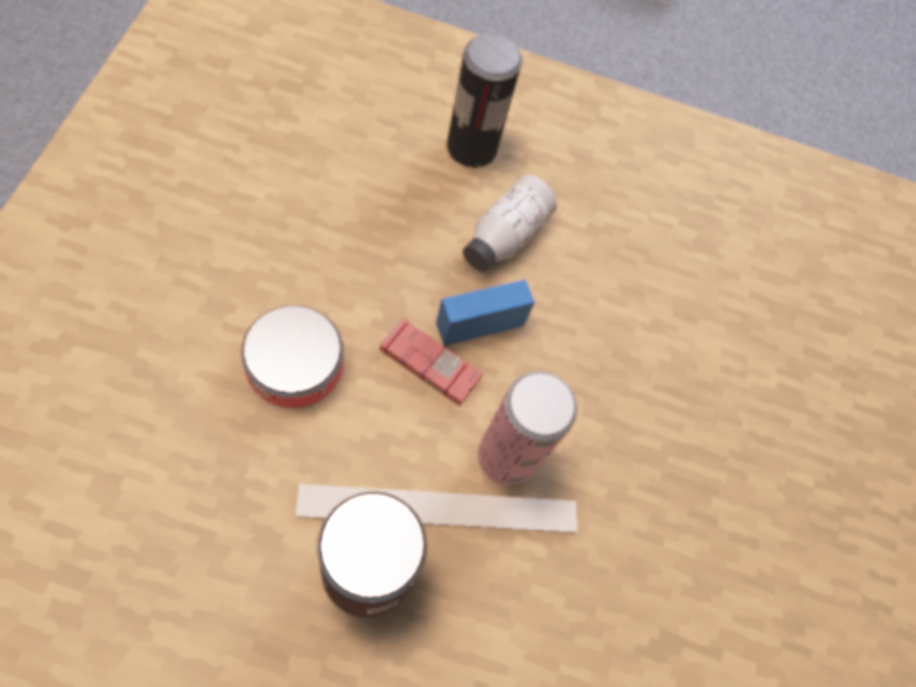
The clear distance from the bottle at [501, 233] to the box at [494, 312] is 0.03 metres.
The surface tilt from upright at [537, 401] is 90 degrees.
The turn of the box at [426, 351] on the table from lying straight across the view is 35 degrees.
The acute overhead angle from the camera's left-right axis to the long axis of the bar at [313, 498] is 2 degrees.
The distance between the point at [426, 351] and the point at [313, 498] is 0.16 metres.
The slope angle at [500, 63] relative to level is 2 degrees.
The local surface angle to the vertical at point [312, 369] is 90 degrees.
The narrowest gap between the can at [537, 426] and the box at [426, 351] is 0.03 metres.
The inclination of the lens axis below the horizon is 64 degrees.
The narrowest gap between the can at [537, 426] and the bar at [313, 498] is 0.01 metres.
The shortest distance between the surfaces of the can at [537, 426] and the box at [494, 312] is 0.09 metres.
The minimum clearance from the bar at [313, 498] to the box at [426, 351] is 0.08 metres.
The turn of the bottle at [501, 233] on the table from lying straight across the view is 51 degrees.
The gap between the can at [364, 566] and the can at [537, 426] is 0.09 metres.
